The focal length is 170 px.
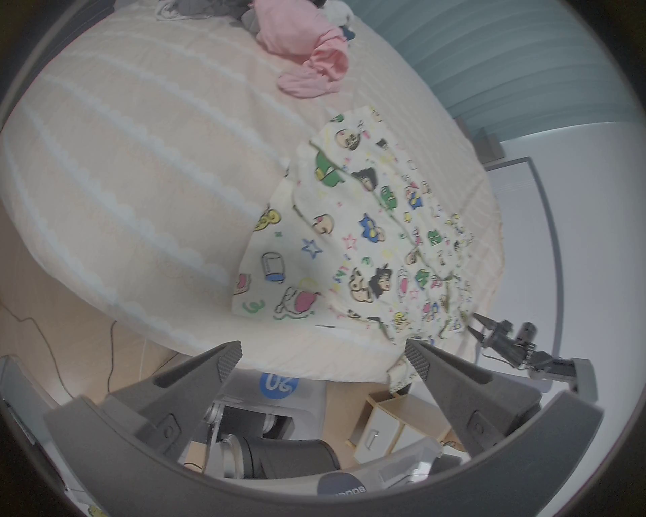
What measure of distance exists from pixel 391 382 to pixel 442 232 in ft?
1.23

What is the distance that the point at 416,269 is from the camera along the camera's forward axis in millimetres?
334

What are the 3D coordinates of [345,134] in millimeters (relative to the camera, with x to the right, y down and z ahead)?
(37, -204, 247)

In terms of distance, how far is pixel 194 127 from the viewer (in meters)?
0.14

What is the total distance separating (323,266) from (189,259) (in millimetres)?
143

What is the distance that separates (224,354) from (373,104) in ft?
1.65

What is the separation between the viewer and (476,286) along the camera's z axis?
51.2 centimetres

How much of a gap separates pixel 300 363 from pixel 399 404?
0.99m

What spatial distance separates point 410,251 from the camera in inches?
12.41

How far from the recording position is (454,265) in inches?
16.44

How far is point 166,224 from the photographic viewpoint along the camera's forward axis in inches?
5.16

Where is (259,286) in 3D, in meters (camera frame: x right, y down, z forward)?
(-0.066, 0.029, 0.175)

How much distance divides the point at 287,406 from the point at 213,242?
1.405 ft

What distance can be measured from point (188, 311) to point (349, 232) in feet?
0.71

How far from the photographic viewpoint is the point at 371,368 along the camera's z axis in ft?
0.87

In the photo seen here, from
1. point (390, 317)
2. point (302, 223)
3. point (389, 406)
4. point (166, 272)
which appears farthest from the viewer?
point (389, 406)

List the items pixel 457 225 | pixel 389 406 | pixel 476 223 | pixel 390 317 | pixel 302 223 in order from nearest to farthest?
1. pixel 302 223
2. pixel 390 317
3. pixel 457 225
4. pixel 476 223
5. pixel 389 406

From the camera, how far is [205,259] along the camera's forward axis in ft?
0.49

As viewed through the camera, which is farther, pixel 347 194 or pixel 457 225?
pixel 457 225

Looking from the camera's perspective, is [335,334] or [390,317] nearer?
[335,334]

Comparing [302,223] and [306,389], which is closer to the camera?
[302,223]

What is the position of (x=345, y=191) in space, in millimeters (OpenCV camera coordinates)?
(31, -90, 225)

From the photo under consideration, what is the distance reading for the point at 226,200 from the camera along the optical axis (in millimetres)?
163
